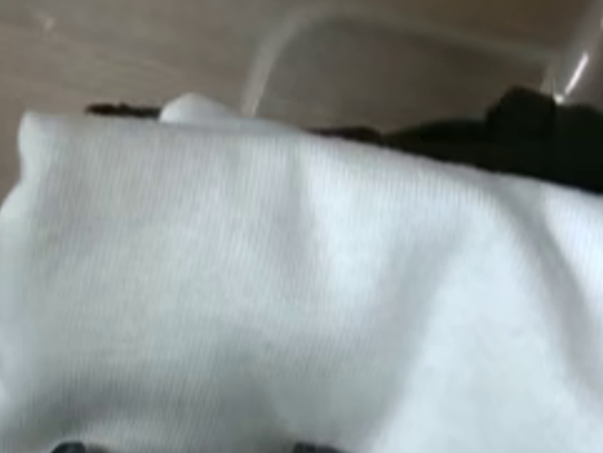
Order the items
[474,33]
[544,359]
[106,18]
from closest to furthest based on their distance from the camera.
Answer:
[544,359] < [474,33] < [106,18]

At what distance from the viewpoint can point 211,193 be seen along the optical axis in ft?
0.295

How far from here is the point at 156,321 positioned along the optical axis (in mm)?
89

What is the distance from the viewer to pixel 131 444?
3.59 inches

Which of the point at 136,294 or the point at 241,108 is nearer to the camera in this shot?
the point at 136,294

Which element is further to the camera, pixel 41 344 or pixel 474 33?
pixel 474 33

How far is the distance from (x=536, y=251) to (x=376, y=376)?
0.022 m

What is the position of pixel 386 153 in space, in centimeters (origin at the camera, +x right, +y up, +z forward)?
(0.9, 0.8, 9.3)

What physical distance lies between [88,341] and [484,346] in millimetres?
43

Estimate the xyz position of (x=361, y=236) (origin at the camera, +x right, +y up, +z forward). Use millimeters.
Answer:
(6, -1, 90)

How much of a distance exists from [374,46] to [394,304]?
0.127 metres

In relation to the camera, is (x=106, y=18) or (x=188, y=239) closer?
(x=188, y=239)

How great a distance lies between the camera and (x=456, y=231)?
9.0 centimetres

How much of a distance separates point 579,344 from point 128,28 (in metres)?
0.167

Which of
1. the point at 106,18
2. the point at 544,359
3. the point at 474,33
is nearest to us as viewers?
the point at 544,359

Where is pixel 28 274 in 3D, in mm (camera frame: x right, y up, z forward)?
(-30, -5, 88)

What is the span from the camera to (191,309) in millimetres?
89

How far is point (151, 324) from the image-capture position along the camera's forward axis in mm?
89

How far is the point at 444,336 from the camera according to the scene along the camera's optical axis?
0.091 meters

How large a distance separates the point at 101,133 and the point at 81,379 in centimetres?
2.8

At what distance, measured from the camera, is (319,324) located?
0.294ft

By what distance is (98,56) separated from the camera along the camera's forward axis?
222 mm
